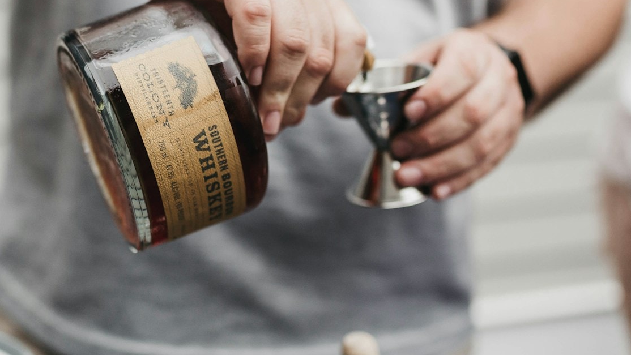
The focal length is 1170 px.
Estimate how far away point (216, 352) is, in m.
0.905
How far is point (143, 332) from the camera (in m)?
0.897
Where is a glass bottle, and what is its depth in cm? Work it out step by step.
Position in the image: (165, 120)
Opposite edges: (122, 14), (206, 225)
Span in pixels = √((206 − 122)² + (225 − 14)²) = 227 px
Physical span ≈ 12.5 cm
Depth = focal length × physical span ÷ span in pixels = 1170 × 12.5 ÷ 227 = 64.4 cm
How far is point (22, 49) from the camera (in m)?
0.953
